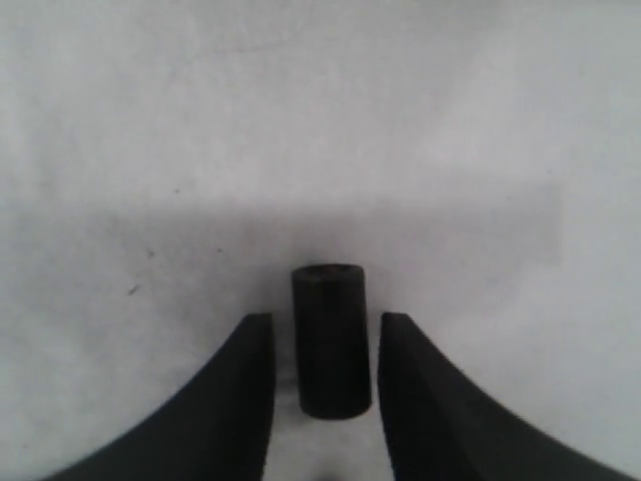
Of the surface at column 193, row 408 and the surface at column 488, row 60, which has the smaller depth? -> the surface at column 193, row 408
From this vantage point, how far off is the surface at column 577, row 179? -> 143 mm
Range to the surface at column 87, row 49? -> 102 mm
The surface at column 556, row 62 closer than 100 mm to the lens? -> no
Find the real distance, not the image one, between the surface at column 293, row 441 and the surface at column 556, row 62. -> 123 mm
Depth reading at the surface at column 491, row 57? -> 133 mm
Along the viewing direction, how far away is the surface at column 293, row 441? -> 119 mm
Any idea how far the surface at column 87, row 49 is from the surface at column 193, row 408? -> 74 mm
